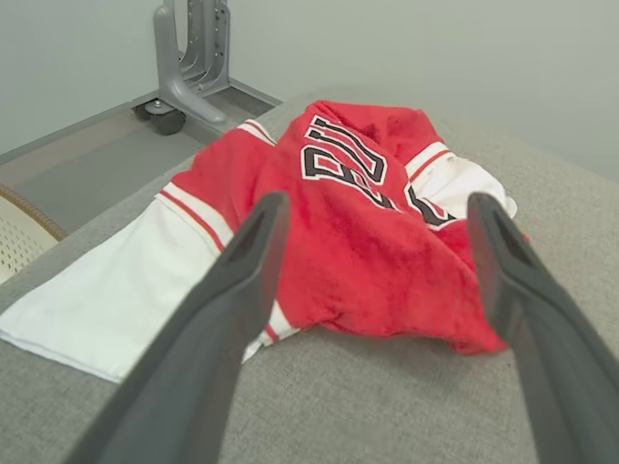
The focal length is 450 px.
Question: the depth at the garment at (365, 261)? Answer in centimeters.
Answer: about 22.7cm

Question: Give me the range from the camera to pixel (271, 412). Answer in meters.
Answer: about 0.221m

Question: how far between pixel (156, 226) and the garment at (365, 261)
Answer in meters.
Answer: about 0.140m

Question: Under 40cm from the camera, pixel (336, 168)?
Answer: yes

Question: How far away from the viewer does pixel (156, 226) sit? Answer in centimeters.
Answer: about 29.1cm

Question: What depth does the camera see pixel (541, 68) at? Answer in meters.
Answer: about 0.551m

